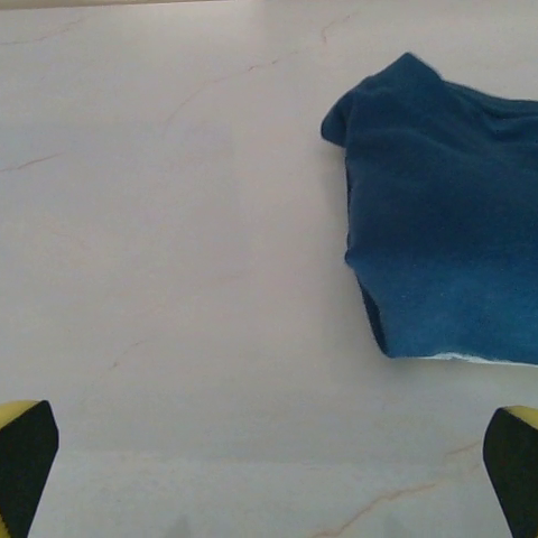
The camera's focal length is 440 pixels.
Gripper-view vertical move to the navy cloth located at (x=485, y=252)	up
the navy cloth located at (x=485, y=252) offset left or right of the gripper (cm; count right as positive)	7
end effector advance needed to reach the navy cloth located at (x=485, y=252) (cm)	6
